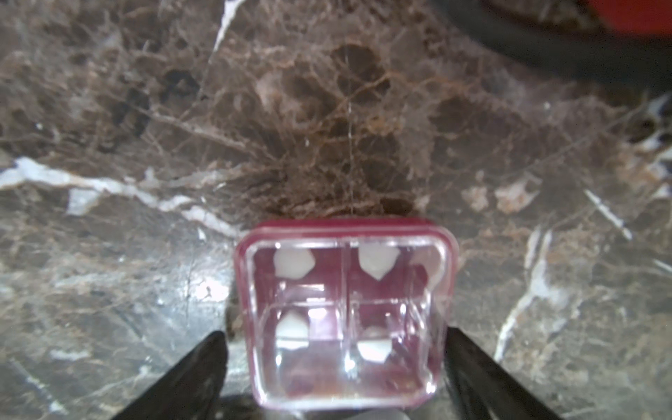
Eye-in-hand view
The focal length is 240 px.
Operator: In the camera frame, which vertical direction should the end effector take to move toward the shut red box located at x=345, y=291: up or down?
Robot: up
Operator: Which vertical image direction should the gripper follow to line up with the maroon square pillbox?
Robot: up
